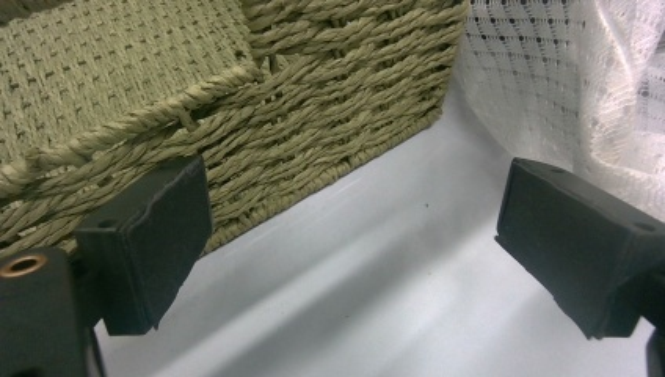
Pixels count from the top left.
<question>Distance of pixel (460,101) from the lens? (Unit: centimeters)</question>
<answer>Approx. 19 centimeters</answer>
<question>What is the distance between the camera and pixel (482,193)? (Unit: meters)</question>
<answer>Approx. 0.15 meters</answer>
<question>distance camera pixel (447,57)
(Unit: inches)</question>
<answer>Approx. 6 inches</answer>
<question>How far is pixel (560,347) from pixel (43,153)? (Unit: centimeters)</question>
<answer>Approx. 17 centimeters</answer>
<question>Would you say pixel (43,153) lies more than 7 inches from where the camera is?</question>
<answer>No</answer>
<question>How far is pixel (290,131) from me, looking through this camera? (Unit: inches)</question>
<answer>Approx. 5 inches</answer>
